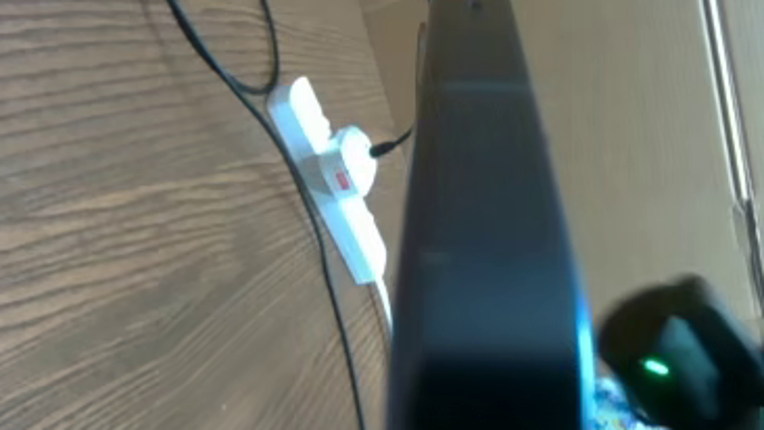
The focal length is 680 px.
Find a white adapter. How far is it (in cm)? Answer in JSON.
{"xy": [335, 161], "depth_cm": 58.9}
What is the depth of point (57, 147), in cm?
33.2
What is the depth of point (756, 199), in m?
0.91
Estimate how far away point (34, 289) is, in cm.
30.2
